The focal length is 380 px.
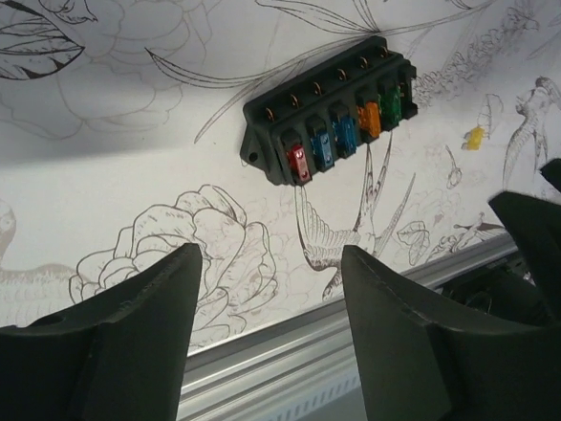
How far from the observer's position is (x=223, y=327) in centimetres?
26.9

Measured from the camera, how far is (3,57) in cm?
13.3

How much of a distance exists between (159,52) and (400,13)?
0.145m

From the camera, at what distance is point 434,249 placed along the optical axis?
0.386 metres

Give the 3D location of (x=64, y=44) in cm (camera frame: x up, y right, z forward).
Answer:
(6.4, -8.3, 14.1)

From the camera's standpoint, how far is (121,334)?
0.073 meters

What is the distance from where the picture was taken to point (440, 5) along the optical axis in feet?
0.762

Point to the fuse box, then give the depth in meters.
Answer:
(336,132), 0.201 meters

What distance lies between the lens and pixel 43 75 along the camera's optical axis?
14.2 centimetres

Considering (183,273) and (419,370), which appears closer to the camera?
(419,370)

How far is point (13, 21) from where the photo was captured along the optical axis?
0.427 ft

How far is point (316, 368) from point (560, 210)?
9.98 inches

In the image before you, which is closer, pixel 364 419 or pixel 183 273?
pixel 183 273

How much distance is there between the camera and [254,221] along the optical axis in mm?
236

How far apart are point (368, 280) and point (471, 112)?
25.8cm

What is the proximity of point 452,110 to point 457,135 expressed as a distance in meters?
0.028

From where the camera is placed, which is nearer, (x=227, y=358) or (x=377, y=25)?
(x=377, y=25)

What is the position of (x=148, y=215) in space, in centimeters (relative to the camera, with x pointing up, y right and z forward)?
(-0.3, -6.9, 19.5)
